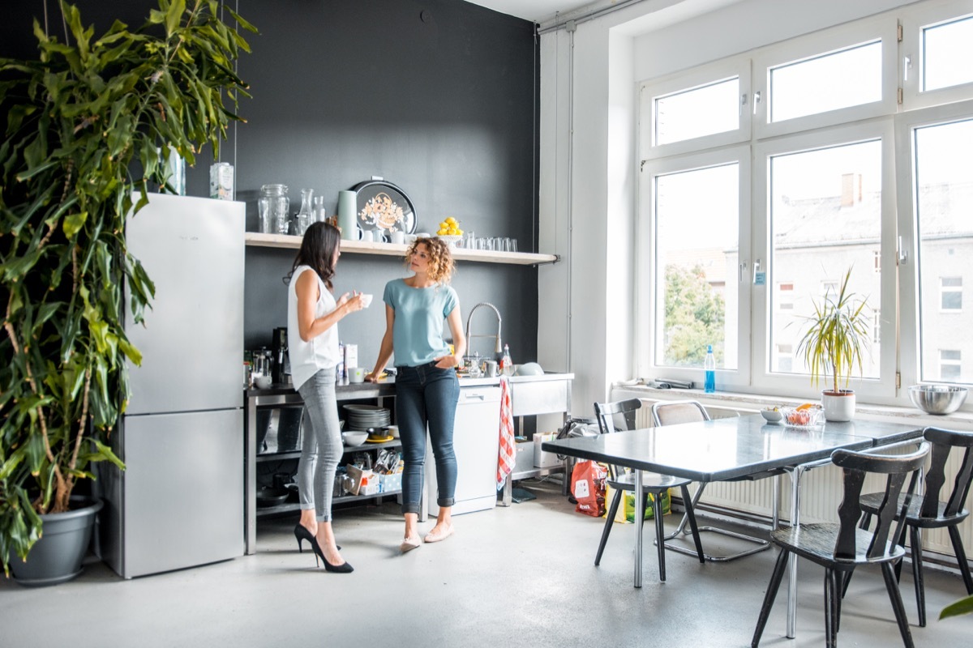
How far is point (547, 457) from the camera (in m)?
5.32
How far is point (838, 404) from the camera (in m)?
3.90
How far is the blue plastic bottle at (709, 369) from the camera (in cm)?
502.3
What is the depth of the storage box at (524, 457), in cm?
523.4
